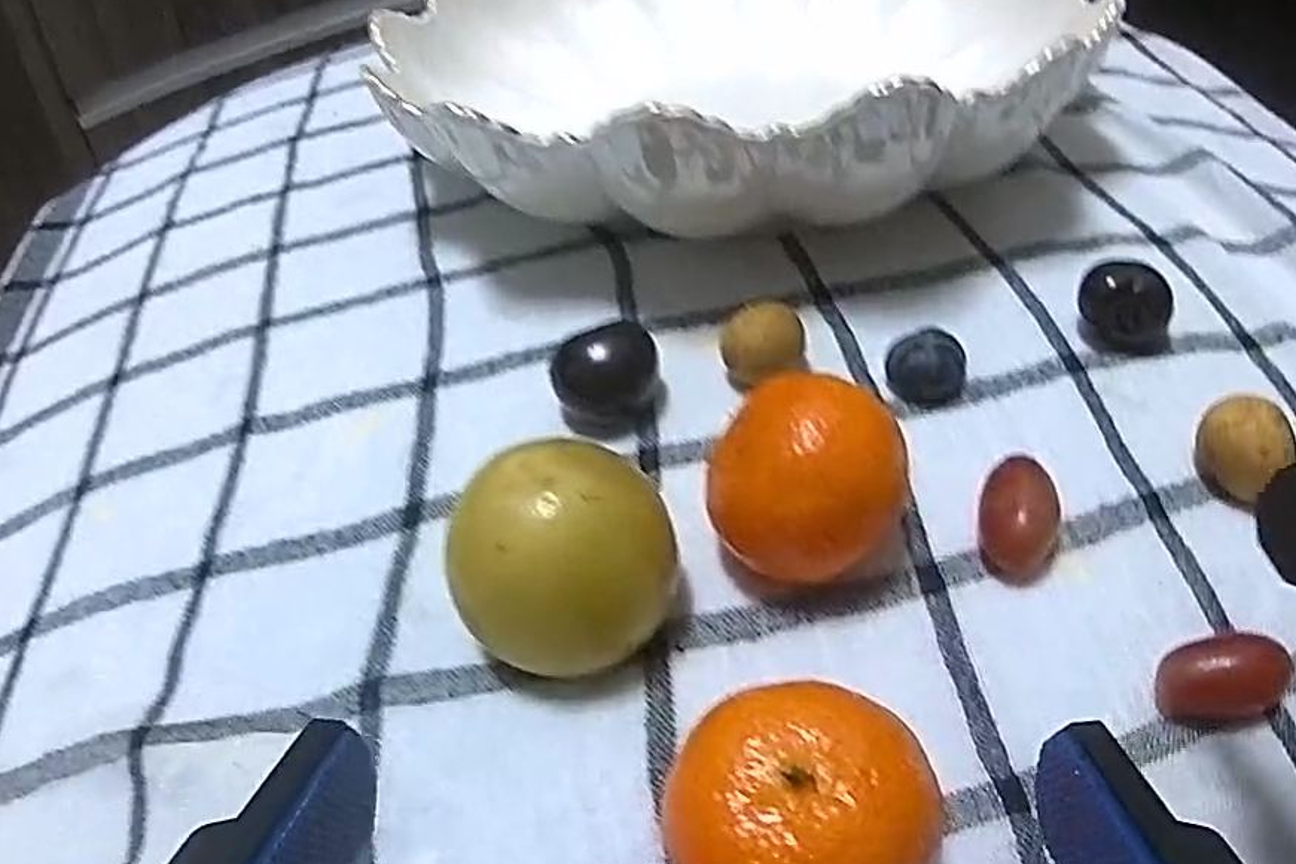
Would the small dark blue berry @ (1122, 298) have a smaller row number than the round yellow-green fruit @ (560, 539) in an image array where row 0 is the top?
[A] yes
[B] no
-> [A]
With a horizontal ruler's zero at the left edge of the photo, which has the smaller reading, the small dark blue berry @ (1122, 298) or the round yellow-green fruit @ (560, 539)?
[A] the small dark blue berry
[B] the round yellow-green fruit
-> [B]
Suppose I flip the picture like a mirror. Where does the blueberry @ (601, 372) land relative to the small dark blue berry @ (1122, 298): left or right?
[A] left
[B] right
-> [B]
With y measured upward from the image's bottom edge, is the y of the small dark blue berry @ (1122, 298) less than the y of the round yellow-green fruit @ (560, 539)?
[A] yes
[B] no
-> [B]
